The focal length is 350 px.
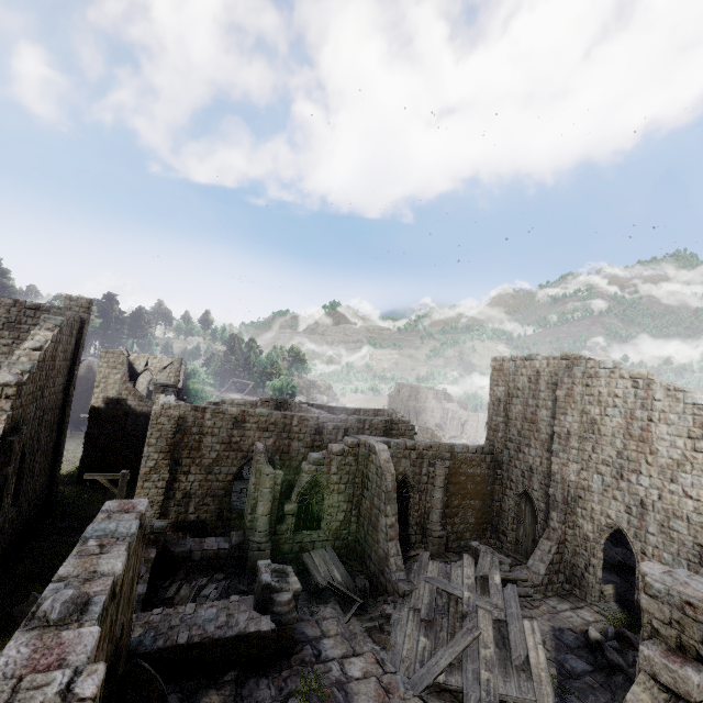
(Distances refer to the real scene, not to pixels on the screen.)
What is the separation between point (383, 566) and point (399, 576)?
2.67ft

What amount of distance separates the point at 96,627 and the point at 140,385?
155ft

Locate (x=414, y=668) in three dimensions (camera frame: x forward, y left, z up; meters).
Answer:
(11.34, -2.04, -10.22)

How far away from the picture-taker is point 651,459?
50.6 ft

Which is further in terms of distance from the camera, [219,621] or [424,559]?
[424,559]

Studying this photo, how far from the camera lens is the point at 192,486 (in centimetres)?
1894

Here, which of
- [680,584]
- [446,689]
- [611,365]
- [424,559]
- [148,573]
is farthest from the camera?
[611,365]

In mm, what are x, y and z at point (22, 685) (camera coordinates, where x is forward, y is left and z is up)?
(3027, 2833, -2881)

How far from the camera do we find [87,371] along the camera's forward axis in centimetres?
4781

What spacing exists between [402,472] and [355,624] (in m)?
8.00

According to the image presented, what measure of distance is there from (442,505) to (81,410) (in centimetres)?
4940

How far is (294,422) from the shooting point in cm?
2150

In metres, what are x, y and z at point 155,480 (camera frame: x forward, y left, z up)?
(17.95, 10.01, -6.59)

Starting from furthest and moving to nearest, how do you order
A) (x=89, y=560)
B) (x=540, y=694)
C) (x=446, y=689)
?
(x=446, y=689) > (x=540, y=694) > (x=89, y=560)

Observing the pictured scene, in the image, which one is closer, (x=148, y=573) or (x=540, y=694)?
(x=540, y=694)

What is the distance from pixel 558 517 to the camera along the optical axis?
1812 cm

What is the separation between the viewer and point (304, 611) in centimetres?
1352

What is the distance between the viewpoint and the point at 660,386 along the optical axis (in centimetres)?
1553

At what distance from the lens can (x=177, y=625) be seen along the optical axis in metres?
10.6

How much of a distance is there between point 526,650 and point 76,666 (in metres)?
13.3

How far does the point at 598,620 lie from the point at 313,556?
12.9 metres

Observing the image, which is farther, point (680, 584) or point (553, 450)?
point (553, 450)

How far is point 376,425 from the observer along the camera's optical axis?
942 inches
